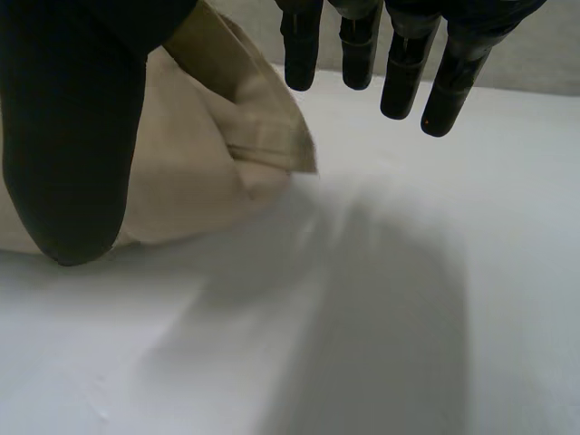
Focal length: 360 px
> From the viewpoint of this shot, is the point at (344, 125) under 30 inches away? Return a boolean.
True
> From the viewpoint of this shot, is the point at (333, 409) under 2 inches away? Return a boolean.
False
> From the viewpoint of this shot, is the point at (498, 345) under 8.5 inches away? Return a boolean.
True
